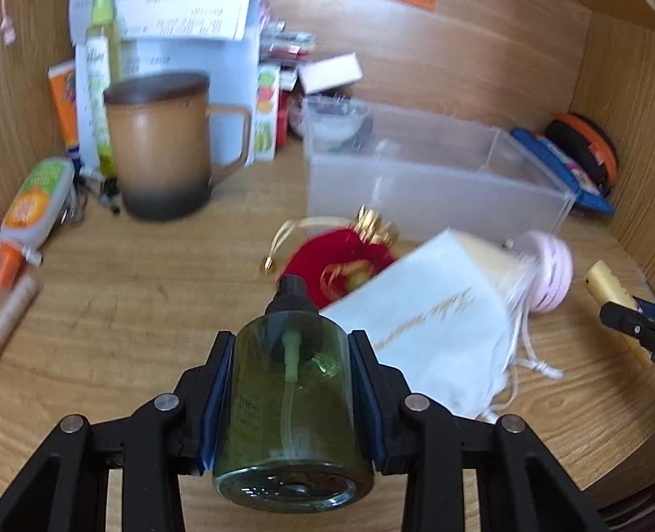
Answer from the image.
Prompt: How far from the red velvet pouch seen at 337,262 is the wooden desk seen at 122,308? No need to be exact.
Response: Close to 0.15 meters.

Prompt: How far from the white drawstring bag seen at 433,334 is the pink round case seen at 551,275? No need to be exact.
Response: Close to 0.12 meters.

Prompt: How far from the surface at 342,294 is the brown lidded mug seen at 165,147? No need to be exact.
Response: Close to 0.16 meters.

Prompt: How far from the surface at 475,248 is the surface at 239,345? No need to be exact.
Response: Close to 0.15 meters.

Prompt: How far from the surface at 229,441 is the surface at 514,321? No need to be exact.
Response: Close to 0.16 meters.

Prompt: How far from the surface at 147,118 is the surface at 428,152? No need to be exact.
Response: Close to 0.32 meters.

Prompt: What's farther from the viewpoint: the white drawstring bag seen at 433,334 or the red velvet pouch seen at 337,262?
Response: The red velvet pouch is further.

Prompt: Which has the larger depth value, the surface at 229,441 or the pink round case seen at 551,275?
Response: The pink round case seen at 551,275 is more distant.

